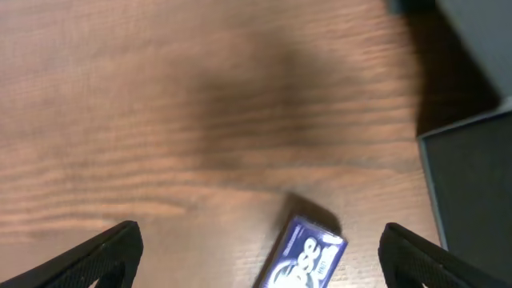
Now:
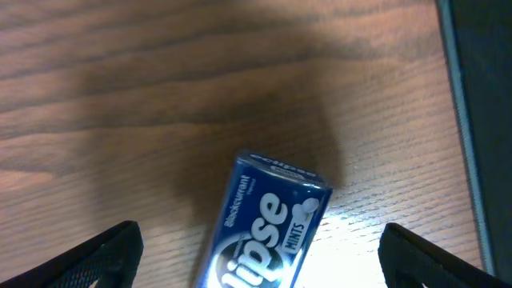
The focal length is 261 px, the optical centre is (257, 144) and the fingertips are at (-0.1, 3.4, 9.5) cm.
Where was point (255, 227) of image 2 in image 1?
[300, 257]
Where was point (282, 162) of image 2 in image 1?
[319, 223]
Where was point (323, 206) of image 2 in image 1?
[341, 252]
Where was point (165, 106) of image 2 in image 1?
[255, 180]
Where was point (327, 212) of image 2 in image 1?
[344, 255]
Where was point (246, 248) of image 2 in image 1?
[293, 270]
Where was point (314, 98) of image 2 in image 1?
[342, 188]
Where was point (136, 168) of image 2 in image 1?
[232, 213]
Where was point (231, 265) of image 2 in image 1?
[283, 279]
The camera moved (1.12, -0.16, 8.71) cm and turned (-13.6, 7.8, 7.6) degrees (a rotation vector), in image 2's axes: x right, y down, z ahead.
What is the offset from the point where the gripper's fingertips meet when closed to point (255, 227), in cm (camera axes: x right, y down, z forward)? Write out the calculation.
Same point in image 1: (300, 257)
Lens distortion: small
Without the rotation = (300, 257) rotated by (13.6, -7.8, -7.6) degrees = (272, 184)
Parallax in y = 184 - 227 = -43 px
Pixels from centre = 184 - 144 = 40 px
Depth = (focal length · move down - pixels from centre · move ahead) / parallax = (261 · (-0.16) - 40 · 8.71) / (-43) = (-41.76 - 348.4) / (-43) = -390.16 / (-43) = 9.1 cm
Right of the camera = (x - centre x) · depth / focal length = (255 - 257) · 9.1 / 261 = -0.1 cm
Down from the camera = (y - centre y) · depth / focal length = (227 - 144) · 9.1 / 261 = 2.9 cm
From the fingertips = (right, down, depth) - fingertips = (-0.1, 2.9, 9.1) - (-0.1, 3.4, 9.5) = (0.0, -0.5, -0.4) cm
Between the fingers? yes
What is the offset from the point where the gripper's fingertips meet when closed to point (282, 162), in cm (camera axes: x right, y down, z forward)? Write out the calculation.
Same point in image 1: (319, 223)
Lens distortion: small
Without the rotation = (319, 223) rotated by (13.6, -7.8, -7.6) degrees = (286, 152)
Parallax in y = 152 - 162 = -10 px
Pixels from centre = 152 - 144 = 8 px
Depth = (focal length · move down - pixels from centre · move ahead) / parallax = (261 · (-0.16) - 8 · 8.71) / (-10) = (-41.76 - 69.68) / (-10) = -111.44 / (-10) = 11.1 cm
Right of the camera = (x - centre x) · depth / focal length = (282 - 257) · 11.1 / 261 = 1.1 cm
Down from the camera = (y - centre y) · depth / focal length = (162 - 144) · 11.1 / 261 = 0.8 cm
From the fingertips = (right, down, depth) - fingertips = (1.1, 0.8, 11.1) - (-0.1, 3.4, 9.5) = (1.2, -2.6, 1.6) cm
Between the fingers? no
